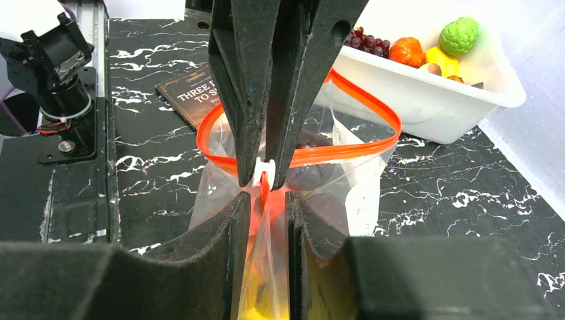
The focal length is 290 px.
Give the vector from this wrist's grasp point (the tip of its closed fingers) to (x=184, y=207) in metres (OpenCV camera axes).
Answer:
(-0.126, 0.043, 0.242)

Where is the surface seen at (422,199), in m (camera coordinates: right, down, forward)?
(0.232, 0.060, 0.477)

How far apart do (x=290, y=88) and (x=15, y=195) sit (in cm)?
41.5

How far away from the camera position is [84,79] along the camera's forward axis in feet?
1.58

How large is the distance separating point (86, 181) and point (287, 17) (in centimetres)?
38.7

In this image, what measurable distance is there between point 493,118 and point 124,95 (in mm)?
740

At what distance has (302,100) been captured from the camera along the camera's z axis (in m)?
0.13

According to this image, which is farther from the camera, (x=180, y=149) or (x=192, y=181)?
(x=180, y=149)

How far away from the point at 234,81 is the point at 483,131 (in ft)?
2.18

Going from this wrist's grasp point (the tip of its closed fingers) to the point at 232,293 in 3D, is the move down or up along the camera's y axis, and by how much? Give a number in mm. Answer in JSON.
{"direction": "down", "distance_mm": 28}

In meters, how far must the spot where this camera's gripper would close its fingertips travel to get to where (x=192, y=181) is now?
0.29

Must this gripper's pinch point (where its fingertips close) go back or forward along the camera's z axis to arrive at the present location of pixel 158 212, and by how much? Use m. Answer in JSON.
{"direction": "forward", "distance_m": 0.231}

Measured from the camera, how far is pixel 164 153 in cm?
43.4

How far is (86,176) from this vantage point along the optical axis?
39.3cm

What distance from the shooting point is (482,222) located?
0.47 meters

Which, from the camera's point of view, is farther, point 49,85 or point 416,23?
point 416,23

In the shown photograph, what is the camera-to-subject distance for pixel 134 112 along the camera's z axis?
467 mm

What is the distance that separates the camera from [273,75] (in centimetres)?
14.0

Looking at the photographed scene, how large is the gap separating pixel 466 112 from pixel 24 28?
1.998ft

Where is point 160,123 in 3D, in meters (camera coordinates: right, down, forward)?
(-0.197, -0.065, 0.465)

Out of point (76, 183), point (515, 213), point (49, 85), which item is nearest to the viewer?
point (49, 85)

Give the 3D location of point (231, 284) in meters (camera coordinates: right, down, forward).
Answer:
(-0.018, 0.042, 0.100)

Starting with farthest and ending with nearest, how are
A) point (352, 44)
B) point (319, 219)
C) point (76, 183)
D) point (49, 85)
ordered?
point (352, 44)
point (76, 183)
point (49, 85)
point (319, 219)

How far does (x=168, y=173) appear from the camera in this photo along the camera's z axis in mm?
416

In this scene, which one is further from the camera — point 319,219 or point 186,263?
point 319,219

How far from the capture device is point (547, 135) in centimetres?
53.7

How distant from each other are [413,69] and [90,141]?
48.7 centimetres
